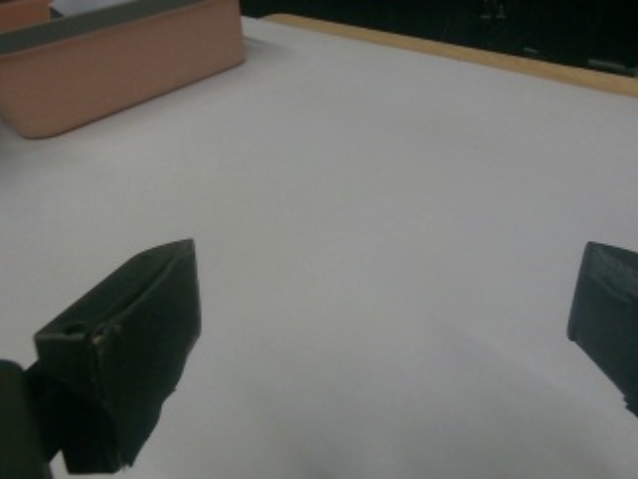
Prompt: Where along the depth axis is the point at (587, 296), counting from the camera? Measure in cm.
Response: 8.0 centimetres.

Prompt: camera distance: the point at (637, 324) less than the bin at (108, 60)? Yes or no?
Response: Yes.

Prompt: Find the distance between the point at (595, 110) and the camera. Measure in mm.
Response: 340 millimetres.

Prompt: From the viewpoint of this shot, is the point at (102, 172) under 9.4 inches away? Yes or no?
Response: No.

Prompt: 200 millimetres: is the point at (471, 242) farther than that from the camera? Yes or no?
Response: Yes.

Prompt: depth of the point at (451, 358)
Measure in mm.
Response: 189 millimetres.

